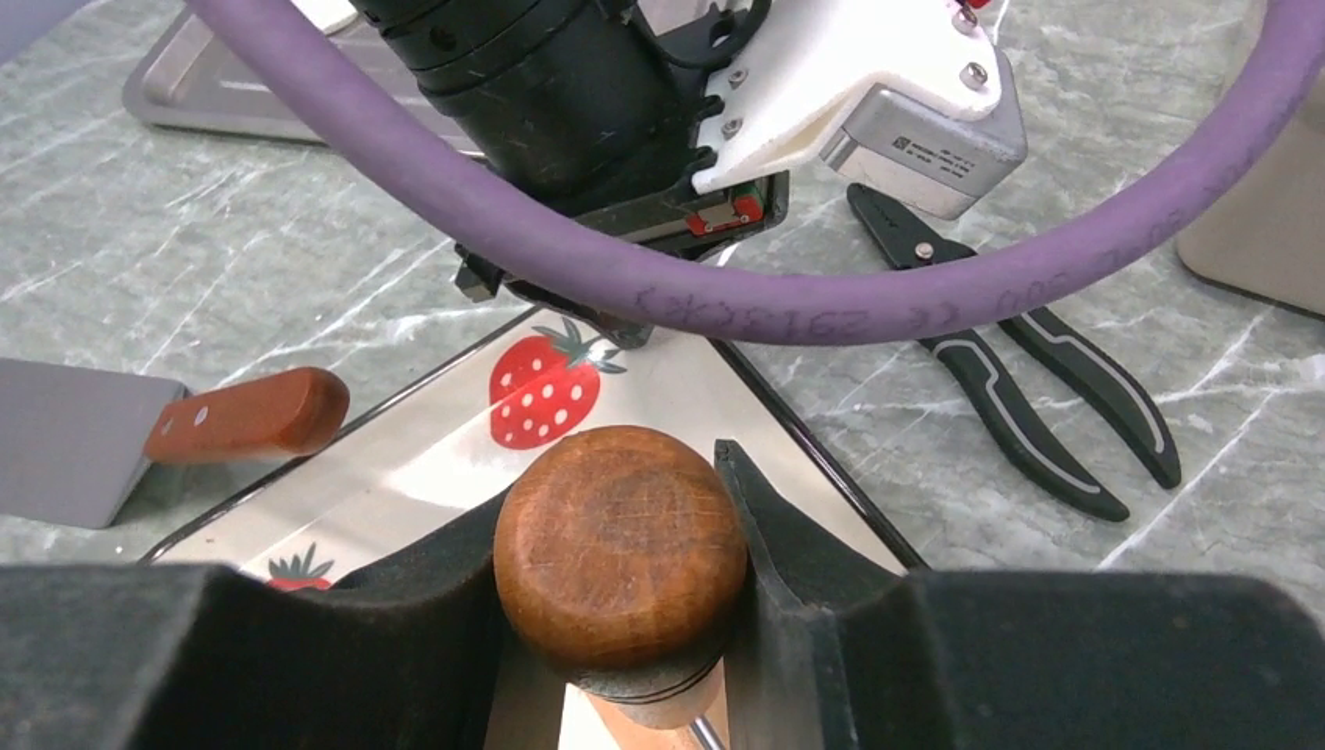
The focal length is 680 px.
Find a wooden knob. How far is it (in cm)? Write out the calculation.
Position in the image: (619, 546)
Opposite edges: (495, 536), (736, 601)
Span in pixels = √((736 − 495)² + (601 − 536)²) = 250 px
Real span ≈ 3.1 cm
Distance from the camera = focal length × real span / span in pixels = 680 × 3.1 / 250 = 8.4 cm
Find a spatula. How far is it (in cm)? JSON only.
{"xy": [94, 422], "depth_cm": 31.0}
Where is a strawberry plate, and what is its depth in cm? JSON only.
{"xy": [539, 383], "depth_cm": 29.2}
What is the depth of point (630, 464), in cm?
8.7
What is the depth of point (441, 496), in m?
0.27
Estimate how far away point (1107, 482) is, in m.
0.25
